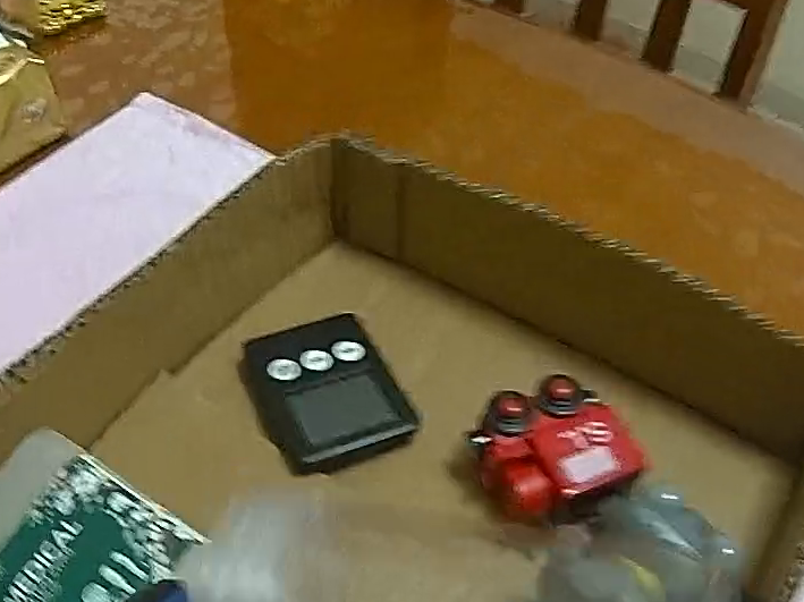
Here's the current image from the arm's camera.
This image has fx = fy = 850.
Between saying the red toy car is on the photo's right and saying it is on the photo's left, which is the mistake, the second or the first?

the second

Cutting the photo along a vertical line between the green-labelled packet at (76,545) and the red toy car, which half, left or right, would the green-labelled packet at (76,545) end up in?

left

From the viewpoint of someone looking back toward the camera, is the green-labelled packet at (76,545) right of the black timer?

yes

